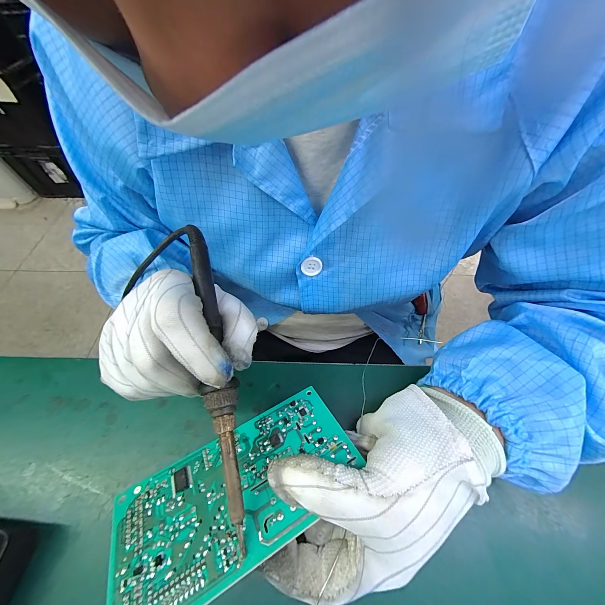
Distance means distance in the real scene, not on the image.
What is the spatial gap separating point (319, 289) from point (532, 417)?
17.6cm

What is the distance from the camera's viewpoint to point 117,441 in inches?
8.90

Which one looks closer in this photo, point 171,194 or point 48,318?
point 171,194

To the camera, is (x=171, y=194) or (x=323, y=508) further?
(x=171, y=194)

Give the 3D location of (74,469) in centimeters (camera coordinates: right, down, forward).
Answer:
(-18.8, 13.7, 21.6)

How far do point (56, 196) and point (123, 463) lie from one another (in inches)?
81.45

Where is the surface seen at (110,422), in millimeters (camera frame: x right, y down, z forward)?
(-172, 107, 235)

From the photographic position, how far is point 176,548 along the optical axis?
0.457ft

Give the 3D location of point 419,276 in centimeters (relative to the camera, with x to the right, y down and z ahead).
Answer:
(10.4, -2.3, 23.2)

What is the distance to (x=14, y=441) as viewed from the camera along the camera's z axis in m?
0.23

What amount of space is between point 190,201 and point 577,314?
305 millimetres

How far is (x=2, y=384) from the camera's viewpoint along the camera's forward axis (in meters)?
0.26

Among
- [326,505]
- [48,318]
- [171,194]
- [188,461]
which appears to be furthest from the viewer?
[48,318]

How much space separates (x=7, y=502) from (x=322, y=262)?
0.32 m

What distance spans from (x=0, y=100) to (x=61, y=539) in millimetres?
1886

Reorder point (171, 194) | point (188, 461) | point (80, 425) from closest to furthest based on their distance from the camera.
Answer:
point (188, 461) < point (171, 194) < point (80, 425)

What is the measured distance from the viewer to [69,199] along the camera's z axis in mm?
1642

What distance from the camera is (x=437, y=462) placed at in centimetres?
13.3

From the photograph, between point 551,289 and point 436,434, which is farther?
point 551,289

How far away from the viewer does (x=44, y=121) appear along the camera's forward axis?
1287mm

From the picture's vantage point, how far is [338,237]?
0.23 m

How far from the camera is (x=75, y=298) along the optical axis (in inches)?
50.40

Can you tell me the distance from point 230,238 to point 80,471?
0.751 feet
